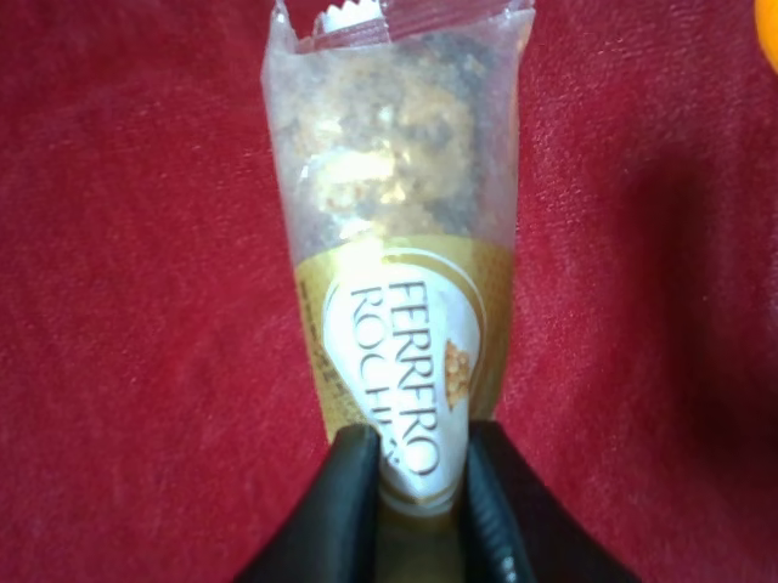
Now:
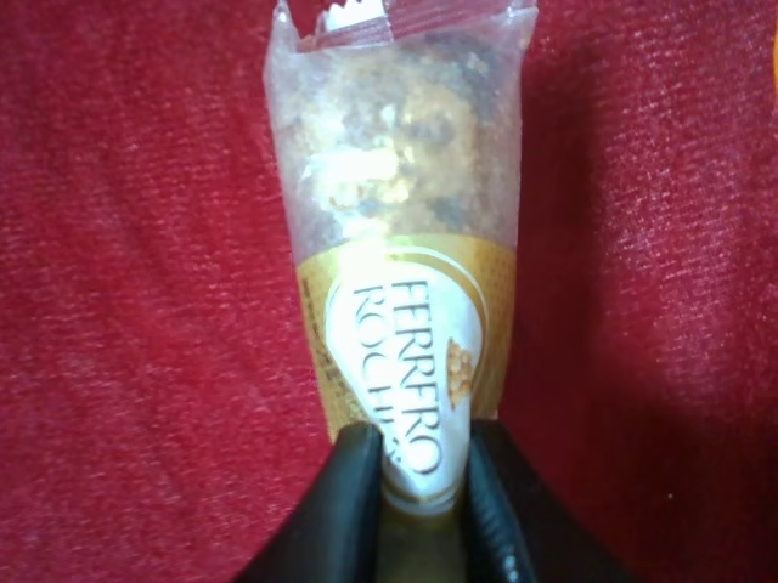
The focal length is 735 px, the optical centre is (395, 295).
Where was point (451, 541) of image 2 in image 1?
on the gripper
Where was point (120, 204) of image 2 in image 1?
hidden
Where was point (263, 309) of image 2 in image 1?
hidden
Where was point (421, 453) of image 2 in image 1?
moved
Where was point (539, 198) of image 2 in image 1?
[613, 112]
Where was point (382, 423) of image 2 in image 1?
moved
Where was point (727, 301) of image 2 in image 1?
[735, 172]
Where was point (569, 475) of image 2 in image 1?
[636, 291]
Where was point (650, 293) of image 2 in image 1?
[686, 169]
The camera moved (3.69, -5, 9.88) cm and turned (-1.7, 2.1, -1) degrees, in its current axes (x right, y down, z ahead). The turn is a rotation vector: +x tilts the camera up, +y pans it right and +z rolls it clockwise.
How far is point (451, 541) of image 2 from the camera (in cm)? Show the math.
Same point in image 1: it moves with the camera, so can't triangulate
Depth by eye: about 8.9 cm
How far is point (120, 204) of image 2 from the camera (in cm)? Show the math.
Same point in image 1: hidden, so can't triangulate
Depth by eye: about 18.6 cm
